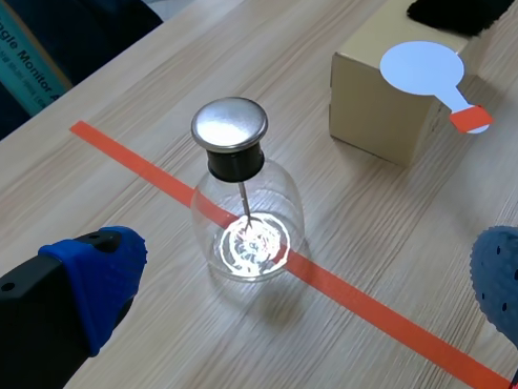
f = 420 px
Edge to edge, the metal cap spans 48mm.
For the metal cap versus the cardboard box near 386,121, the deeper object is the cardboard box.
